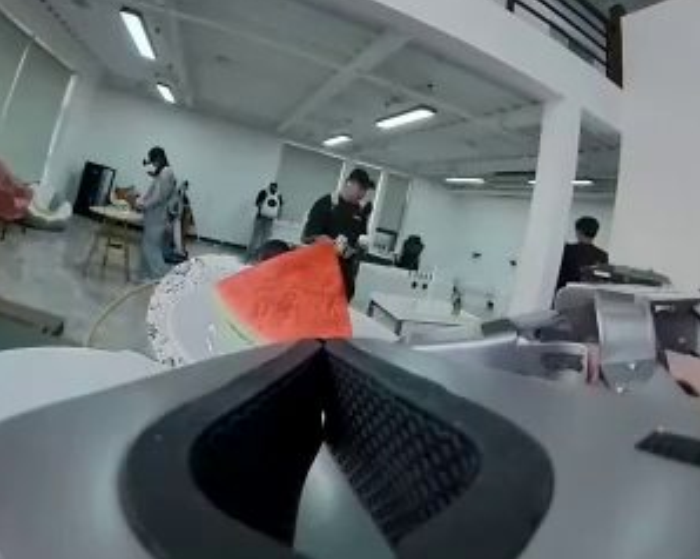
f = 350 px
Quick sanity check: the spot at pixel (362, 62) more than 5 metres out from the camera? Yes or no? no
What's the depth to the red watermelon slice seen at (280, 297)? ~0.2 metres
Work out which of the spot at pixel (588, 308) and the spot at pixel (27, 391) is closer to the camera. the spot at pixel (588, 308)
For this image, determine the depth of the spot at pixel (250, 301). ~0.2 metres
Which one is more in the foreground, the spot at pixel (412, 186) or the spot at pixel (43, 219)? the spot at pixel (43, 219)
